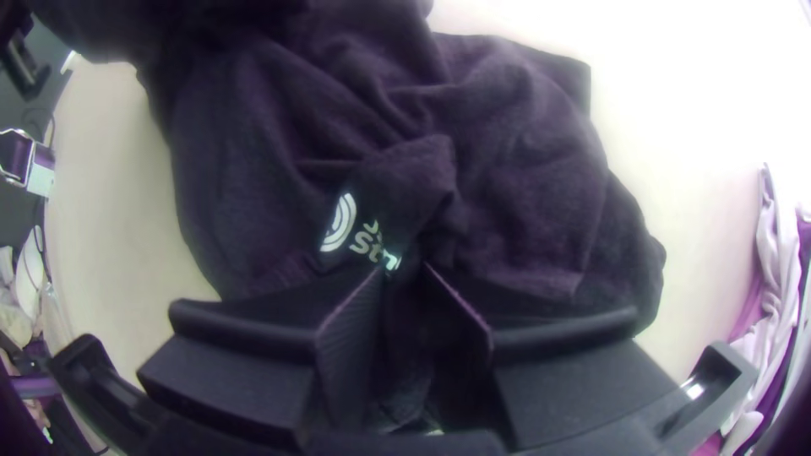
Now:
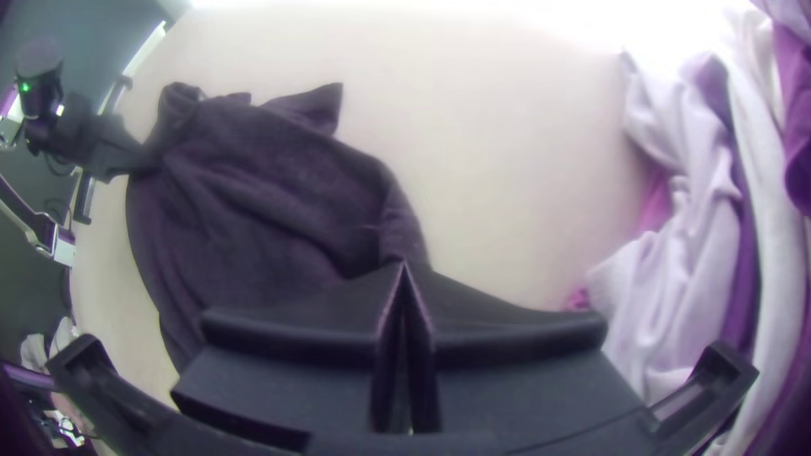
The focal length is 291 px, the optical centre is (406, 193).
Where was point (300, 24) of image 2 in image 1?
out of view
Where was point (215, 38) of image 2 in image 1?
out of view
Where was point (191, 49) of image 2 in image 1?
out of view
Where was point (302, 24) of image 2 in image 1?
out of view
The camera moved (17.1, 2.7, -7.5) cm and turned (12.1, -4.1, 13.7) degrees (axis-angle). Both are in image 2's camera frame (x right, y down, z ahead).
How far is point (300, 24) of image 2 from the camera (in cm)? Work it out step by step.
Same point in image 1: out of view, so can't triangulate
Depth ≈ 27.6 cm
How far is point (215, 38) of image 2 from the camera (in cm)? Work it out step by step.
Same point in image 1: out of view, so can't triangulate
Depth ≈ 34.1 cm
